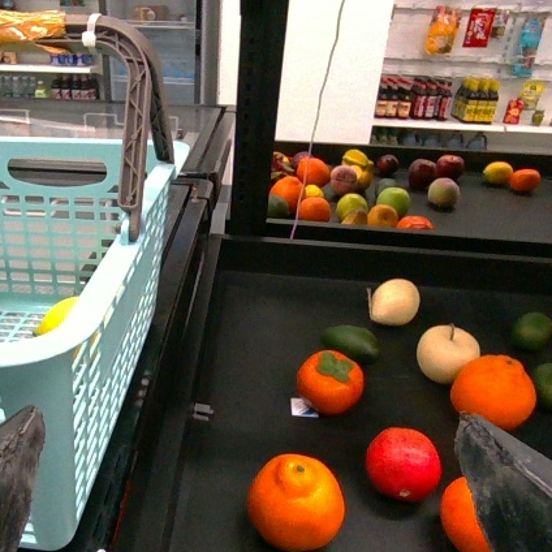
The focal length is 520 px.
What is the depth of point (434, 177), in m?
1.523
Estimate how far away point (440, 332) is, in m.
0.754
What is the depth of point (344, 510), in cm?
55.9
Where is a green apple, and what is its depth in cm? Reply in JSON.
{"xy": [393, 195], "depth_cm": 130.5}
